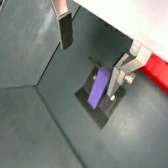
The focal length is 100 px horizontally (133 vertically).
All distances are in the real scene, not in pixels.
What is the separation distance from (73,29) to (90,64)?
0.137 meters

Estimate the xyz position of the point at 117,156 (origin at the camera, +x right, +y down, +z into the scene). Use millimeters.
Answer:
(106, 165, 308)

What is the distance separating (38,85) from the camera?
1.492ft

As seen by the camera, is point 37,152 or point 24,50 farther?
point 24,50

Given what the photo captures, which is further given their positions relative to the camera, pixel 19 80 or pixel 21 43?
pixel 19 80

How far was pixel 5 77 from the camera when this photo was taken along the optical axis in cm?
41.9

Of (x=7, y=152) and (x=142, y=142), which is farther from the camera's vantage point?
(x=7, y=152)

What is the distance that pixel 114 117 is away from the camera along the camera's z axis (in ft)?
1.050

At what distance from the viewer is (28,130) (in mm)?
364

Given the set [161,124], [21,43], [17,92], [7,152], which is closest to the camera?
[161,124]

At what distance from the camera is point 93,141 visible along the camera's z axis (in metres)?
0.339

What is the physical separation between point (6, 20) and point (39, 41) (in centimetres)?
11.9

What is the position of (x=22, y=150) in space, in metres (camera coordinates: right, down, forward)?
(-0.195, 0.164, 0.332)

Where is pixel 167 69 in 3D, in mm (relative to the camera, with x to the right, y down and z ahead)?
(198, -25, 236)

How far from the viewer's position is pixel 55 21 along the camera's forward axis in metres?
0.394

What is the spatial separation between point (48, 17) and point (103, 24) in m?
0.207

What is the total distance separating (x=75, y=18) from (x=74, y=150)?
14.77 inches

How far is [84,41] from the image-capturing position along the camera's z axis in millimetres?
381

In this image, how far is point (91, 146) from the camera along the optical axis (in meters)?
0.341

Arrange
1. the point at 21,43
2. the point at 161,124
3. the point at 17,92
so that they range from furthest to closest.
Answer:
1. the point at 17,92
2. the point at 21,43
3. the point at 161,124

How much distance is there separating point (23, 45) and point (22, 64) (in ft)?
0.193

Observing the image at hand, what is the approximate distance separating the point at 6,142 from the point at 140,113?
42.8 cm

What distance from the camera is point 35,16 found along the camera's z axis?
0.378 meters
